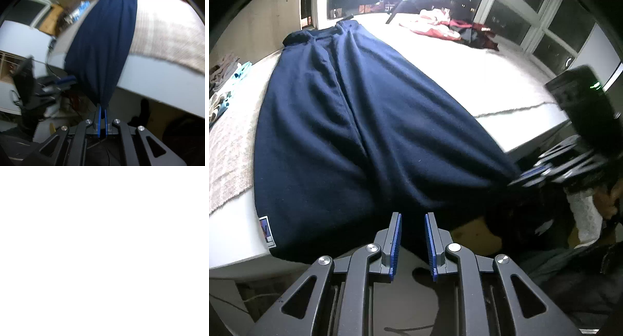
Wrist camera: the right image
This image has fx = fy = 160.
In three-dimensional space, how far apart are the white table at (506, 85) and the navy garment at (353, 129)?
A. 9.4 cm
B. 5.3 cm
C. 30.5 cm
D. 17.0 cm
C
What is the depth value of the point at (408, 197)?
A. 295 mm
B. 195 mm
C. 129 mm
C
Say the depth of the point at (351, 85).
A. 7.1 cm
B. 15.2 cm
B
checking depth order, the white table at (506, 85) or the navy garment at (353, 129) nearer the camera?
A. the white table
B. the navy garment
B
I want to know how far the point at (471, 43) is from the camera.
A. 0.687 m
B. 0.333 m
B
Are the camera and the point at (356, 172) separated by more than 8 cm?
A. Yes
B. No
A
